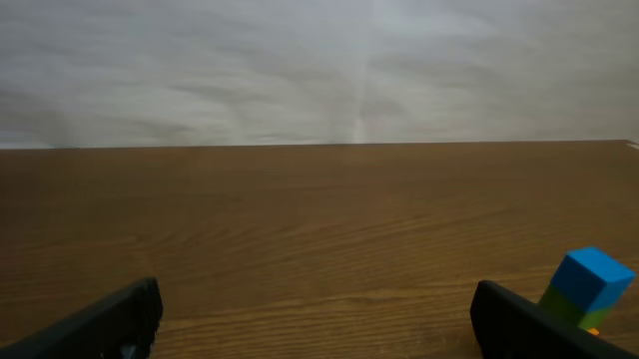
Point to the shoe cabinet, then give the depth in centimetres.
Not in the image.
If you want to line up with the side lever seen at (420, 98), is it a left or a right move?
No side lever visible.
